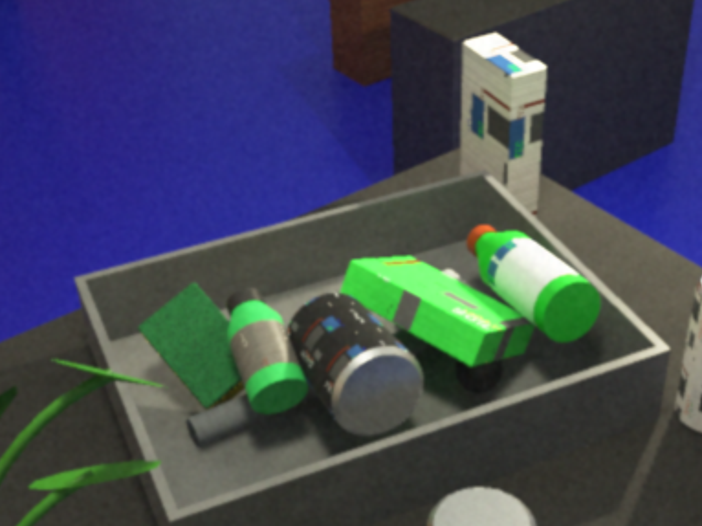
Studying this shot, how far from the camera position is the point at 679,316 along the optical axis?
1.017 meters

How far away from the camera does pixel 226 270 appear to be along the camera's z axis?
1025mm

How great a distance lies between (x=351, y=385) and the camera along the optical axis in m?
0.816

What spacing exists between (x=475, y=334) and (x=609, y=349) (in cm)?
14.4

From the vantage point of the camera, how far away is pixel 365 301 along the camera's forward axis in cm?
92.0

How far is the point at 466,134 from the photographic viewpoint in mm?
1144

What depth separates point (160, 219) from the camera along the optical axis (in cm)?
252.6

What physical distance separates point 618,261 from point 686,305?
87mm

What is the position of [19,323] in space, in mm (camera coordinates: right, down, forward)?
(-652, 119, 2241)

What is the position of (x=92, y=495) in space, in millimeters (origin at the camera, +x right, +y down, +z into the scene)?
(-198, 178, 871)

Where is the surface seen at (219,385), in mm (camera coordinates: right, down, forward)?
(-105, 98, 906)

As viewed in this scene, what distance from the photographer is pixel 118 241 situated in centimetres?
246.2

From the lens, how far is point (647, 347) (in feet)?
2.898

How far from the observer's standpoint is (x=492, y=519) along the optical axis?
67.7 cm
